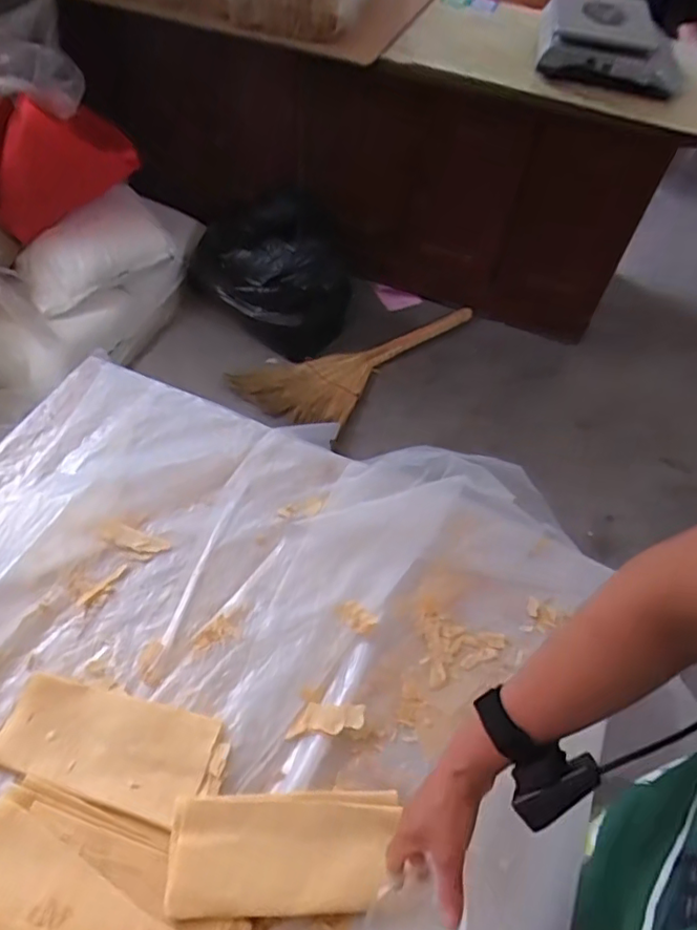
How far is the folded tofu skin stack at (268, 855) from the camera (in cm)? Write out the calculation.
Edges: (168, 856), (387, 850)
True span ≈ 24.4 cm
Span in the image = √((387 − 168)² + (856 − 850)²) = 219 px
Focal length ≈ 610 px
Depth = focal length × true span / span in the image = 610 × 24.4 / 219 = 68.0 cm
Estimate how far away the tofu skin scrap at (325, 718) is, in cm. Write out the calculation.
Edges: (289, 727), (364, 721)
True span ≈ 9.5 cm
Span in the image = √((364 − 289)² + (727 − 721)²) = 75 px
Depth = focal length × true span / span in the image = 610 × 9.5 / 75 = 77.3 cm
